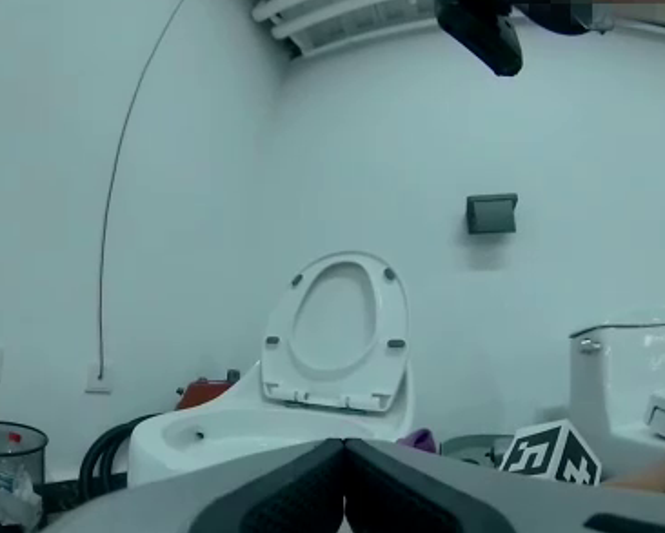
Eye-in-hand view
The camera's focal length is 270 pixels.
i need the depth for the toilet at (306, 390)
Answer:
583 mm
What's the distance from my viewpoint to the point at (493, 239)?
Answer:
927 mm
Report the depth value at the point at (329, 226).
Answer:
1218 mm
